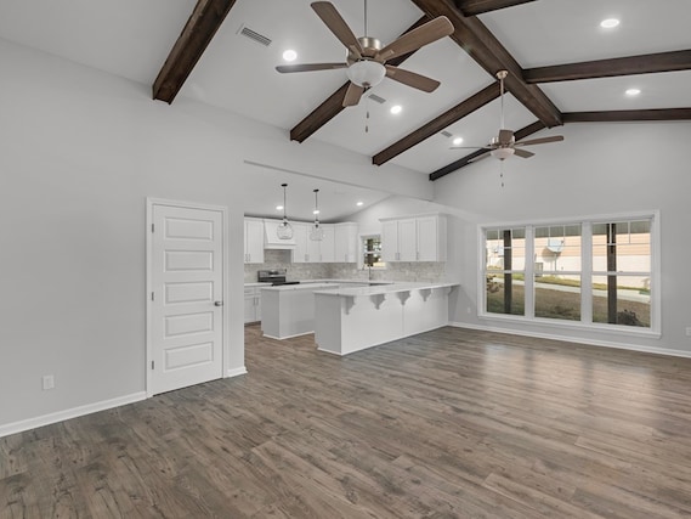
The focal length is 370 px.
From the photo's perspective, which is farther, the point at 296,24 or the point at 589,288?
the point at 589,288

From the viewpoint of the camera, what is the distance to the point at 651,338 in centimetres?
542

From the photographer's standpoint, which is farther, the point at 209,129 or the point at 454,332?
the point at 454,332

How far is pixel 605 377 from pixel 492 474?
287 cm

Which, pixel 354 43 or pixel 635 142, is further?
pixel 635 142

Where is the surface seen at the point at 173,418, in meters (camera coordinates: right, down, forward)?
(-1.57, 1.45, 3.45)

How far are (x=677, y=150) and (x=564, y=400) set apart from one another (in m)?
4.19

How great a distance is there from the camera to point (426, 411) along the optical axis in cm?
346

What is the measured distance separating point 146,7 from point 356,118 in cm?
279

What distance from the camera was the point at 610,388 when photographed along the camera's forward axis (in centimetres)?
396

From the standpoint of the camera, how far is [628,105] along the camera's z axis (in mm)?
5103

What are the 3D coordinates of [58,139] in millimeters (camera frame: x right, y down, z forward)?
(-2591, -1090, 3471)

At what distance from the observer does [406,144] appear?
20.2 ft

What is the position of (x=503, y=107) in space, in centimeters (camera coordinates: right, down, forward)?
(242, -232, 555)

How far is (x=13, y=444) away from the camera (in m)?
3.05

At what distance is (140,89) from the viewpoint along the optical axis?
12.8 feet

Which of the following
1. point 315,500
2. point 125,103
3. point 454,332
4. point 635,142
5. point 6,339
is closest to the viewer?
point 315,500

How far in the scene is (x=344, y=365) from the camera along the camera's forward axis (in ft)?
16.5

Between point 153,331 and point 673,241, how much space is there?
6.98 metres

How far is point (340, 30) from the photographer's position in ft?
7.92

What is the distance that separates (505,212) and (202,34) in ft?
18.8

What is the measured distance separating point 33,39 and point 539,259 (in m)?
7.34

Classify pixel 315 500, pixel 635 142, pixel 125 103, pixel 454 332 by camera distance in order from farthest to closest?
1. pixel 454 332
2. pixel 635 142
3. pixel 125 103
4. pixel 315 500
